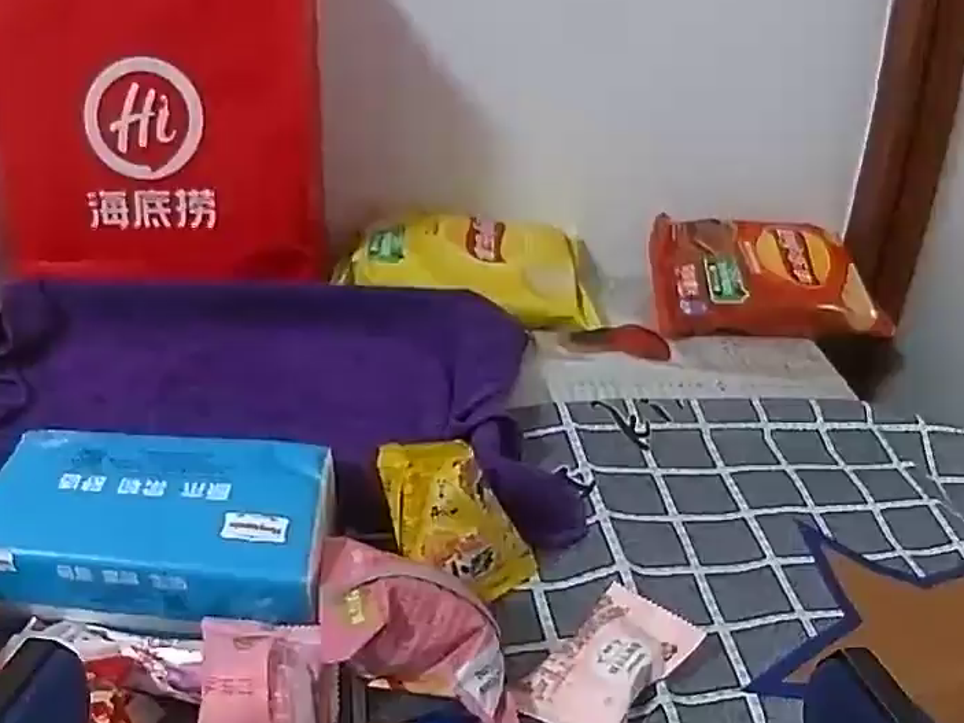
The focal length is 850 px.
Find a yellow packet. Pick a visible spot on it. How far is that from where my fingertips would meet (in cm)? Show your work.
Where the fingertips would meet: at (455, 642), depth ≈ 12.9 cm
Yellow packet: at (449, 523), depth ≈ 35.0 cm
Ahead = object depth - fingertip depth = 35.0 - 12.9 = 22.1 cm
Right of the fingertips ≈ -0.1 cm
Down from the fingertips ≈ 1.1 cm
Straight-line distance = √(ahead² + right² + down²) = √(22.1² + (-0.1)² + 1.1²) = 22.1 cm
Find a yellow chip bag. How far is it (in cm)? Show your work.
Position in the image: (525, 269)
Edges: (351, 254), (581, 281)
Size in the image = √((581 - 351)² + (281 - 254)²) = 232 px
Real size ≈ 16.6 cm
Distance = focal length · real size / size in the image = 850 · 16.6 / 232 = 60.8 cm
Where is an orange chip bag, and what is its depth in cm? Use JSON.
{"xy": [723, 275], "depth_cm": 61.3}
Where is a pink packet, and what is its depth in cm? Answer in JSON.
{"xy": [624, 646], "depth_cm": 33.1}
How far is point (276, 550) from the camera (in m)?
0.319
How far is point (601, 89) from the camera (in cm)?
61.4
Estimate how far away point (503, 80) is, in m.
0.607
